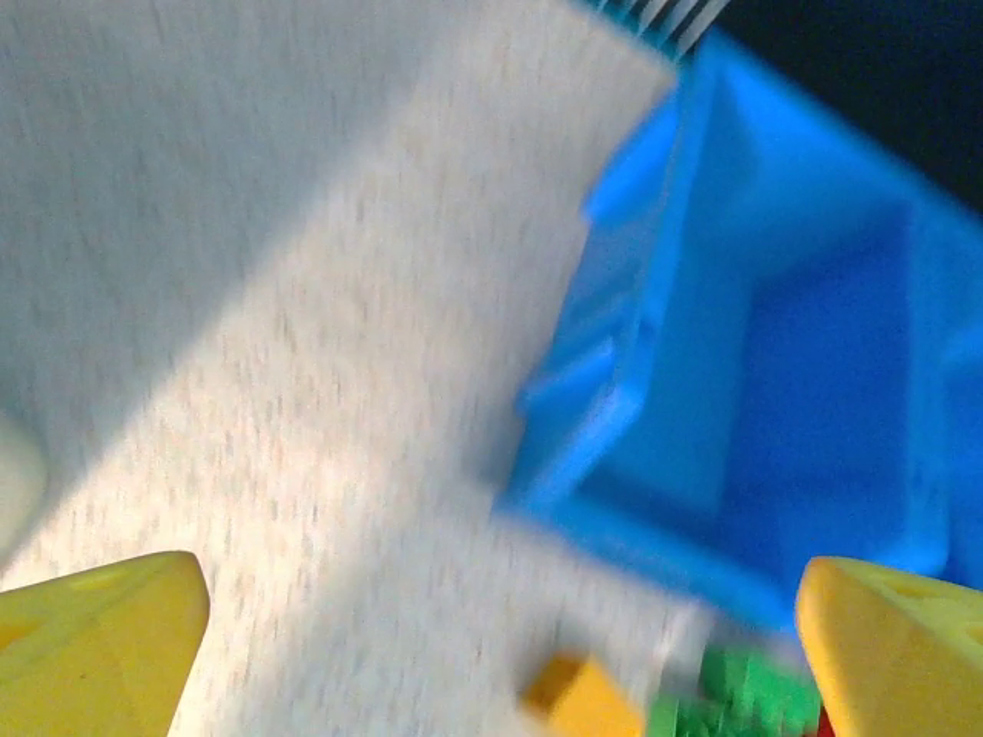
### Suppose you drive the end effector forward by 50 mm. Would you still come up short of the yellow brick seen at [575, 699]? Return a boolean.
true

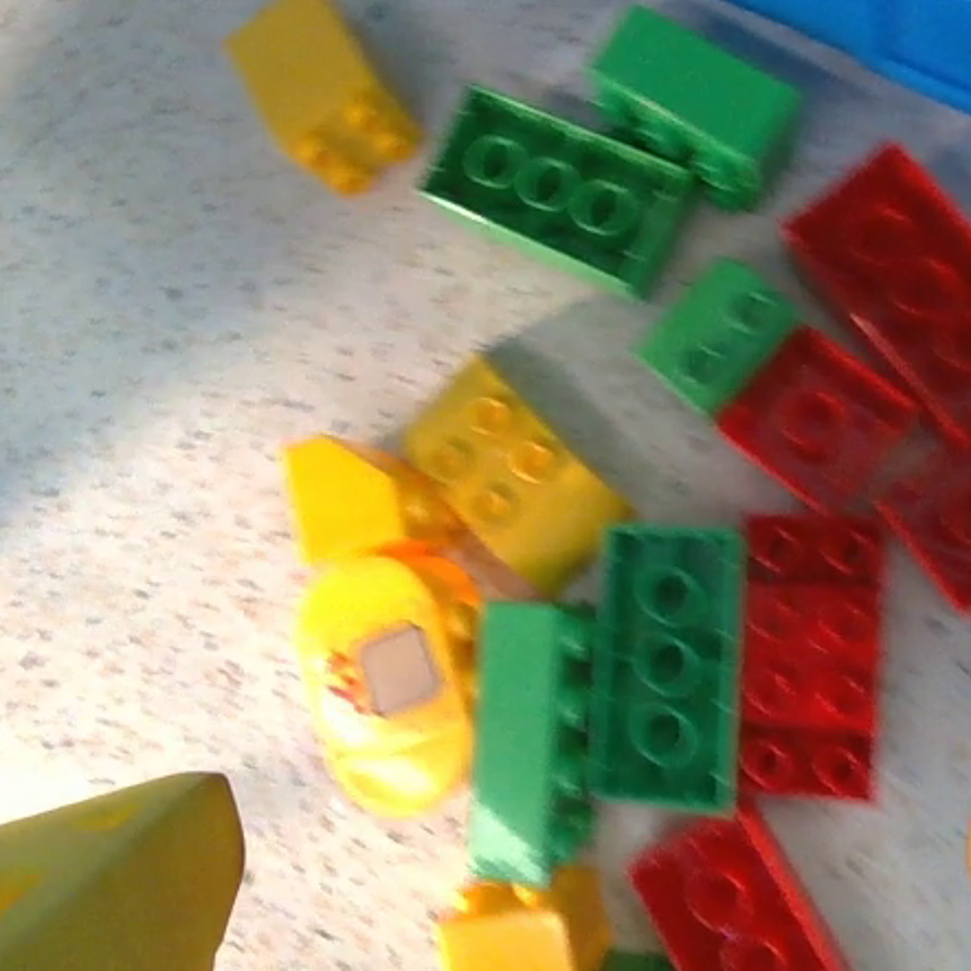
### Suppose you drive the end effector forward by 290 mm. Would you still come up short of the green brick seen at [730, 321]? Return a boolean.
false

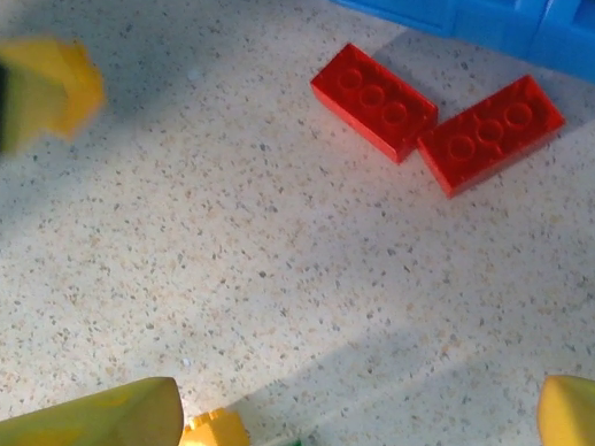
### Suppose you drive the end effector forward by 80 mm. Would you still come up short of the blue tray seen at [594, 16]? Return a boolean.
true

